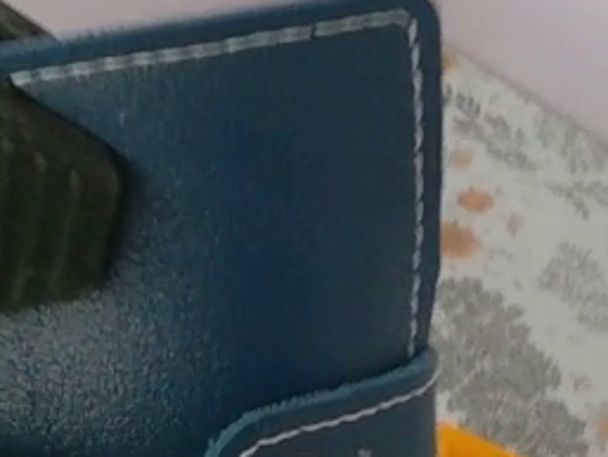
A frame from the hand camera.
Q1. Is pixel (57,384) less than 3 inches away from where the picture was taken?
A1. no

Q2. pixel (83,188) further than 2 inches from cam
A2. yes

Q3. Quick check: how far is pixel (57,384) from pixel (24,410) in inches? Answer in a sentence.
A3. I'd say 0.2 inches.

